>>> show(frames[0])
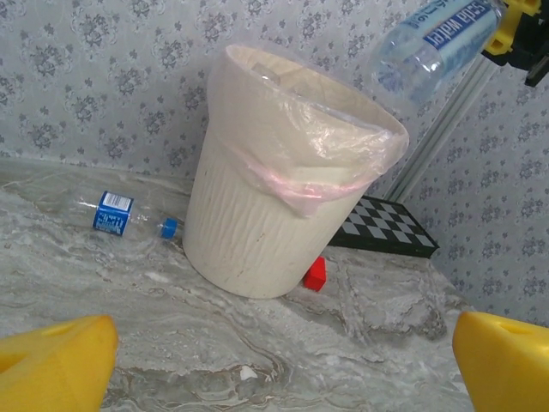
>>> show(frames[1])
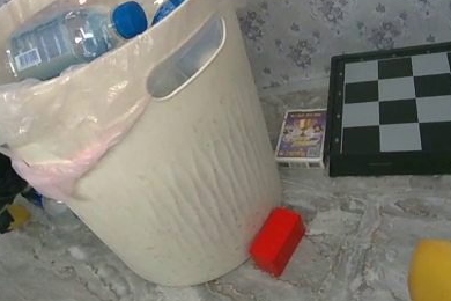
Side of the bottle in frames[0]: right.
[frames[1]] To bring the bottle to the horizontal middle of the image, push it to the right.
